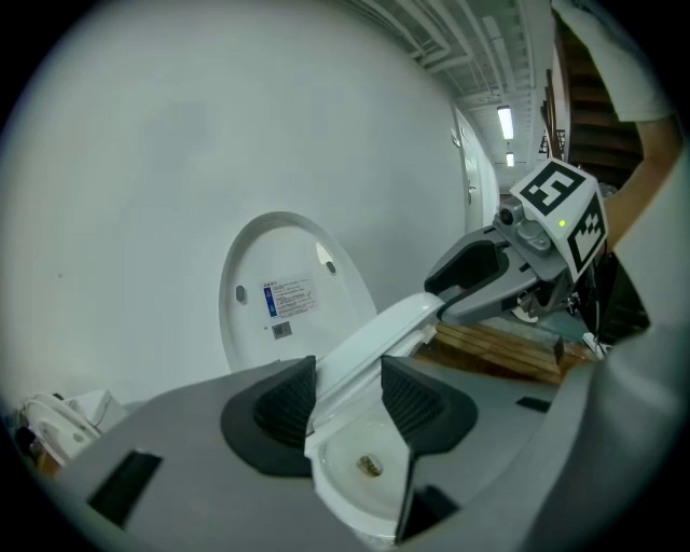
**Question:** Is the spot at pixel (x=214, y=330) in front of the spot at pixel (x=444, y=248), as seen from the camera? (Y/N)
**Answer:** Y.

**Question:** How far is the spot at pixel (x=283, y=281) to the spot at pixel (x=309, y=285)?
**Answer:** ~0.077 meters.

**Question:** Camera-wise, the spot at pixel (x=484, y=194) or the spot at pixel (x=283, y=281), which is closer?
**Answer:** The spot at pixel (x=283, y=281).

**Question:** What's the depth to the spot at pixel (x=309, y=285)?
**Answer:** ~0.458 meters.

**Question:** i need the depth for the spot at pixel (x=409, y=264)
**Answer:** ~0.902 meters.

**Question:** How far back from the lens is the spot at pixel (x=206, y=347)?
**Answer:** ~0.383 meters.

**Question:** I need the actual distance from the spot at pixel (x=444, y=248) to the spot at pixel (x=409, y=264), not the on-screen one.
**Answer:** ~0.553 meters.

